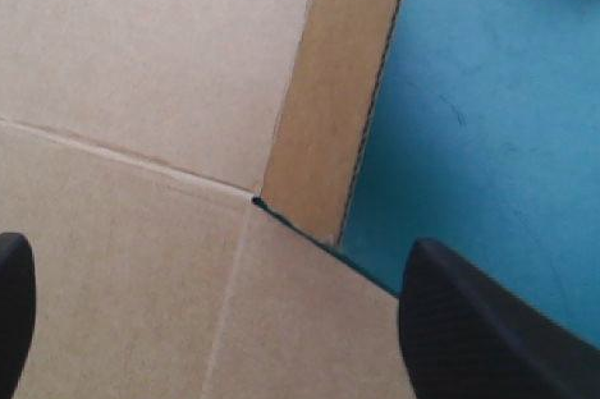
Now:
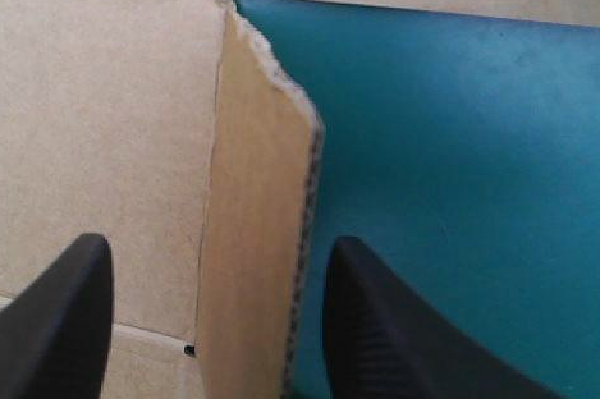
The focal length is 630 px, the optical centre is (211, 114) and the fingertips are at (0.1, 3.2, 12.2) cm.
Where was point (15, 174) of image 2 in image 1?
[143, 54]
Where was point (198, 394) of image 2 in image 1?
[257, 237]
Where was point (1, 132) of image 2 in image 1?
[139, 20]
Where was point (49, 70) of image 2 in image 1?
out of view
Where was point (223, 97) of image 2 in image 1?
out of view
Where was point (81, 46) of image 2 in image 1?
out of view
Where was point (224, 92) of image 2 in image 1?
out of view
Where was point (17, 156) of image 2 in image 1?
[147, 40]
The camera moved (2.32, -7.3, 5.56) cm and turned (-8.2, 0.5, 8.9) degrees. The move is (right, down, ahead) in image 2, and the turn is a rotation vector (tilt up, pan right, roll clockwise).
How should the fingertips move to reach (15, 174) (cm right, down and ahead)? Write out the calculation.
Same point in image 1: (143, 54)
Lens distortion: small
Corrected for the turn = (143, 54) rotated by (8.2, -0.5, -8.9) degrees = (120, -27)
Parallax in y = -27 - 174 = -201 px
Pixels from centre = -27 - 114 = -141 px
Depth = (focal length × move down - pixels from centre × move ahead) / parallax = (630 × (-7.3) - (-141) × 5.56) / (-201) = (-4599 - (-783.96)) / (-201) = -3815.04 / (-201) = 19.0 cm
Right of the camera = (x - centre x) × depth / focal length = (15 - 211) × 19.0 / 630 = -5.9 cm
Down from the camera = (y - centre y) × depth / focal length = (174 - 114) × 19.0 / 630 = 1.8 cm
From the fingertips = (right, down, depth) - fingertips = (-5.9, 1.8, 19.0) - (0.1, 3.2, 12.2) = (-6.0, -1.4, 6.8) cm
Would the fingertips close on that exact spot? no
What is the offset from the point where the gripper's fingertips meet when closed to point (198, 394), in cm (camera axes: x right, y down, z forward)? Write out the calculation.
Same point in image 1: (257, 237)
Lens distortion: small
Corrected for the turn = (257, 237) rotated by (8.2, -0.5, -8.9) degrees = (262, 138)
Parallax in y = 138 - 394 = -256 px
Pixels from centre = 138 - 114 = 24 px
Depth = (focal length × move down - pixels from centre × move ahead) / parallax = (630 × (-7.3) - 24 × 5.56) / (-256) = (-4599 - 133.44) / (-256) = -4732.44 / (-256) = 18.5 cm
Right of the camera = (x - centre x) × depth / focal length = (198 - 211) × 18.5 / 630 = -0.4 cm
Down from the camera = (y - centre y) × depth / focal length = (394 - 114) × 18.5 / 630 = 8.2 cm
From the fingertips = (right, down, depth) - fingertips = (-0.4, 8.2, 18.5) - (0.1, 3.2, 12.2) = (-0.5, 5.0, 6.3) cm
Would the fingertips close on that exact spot? no
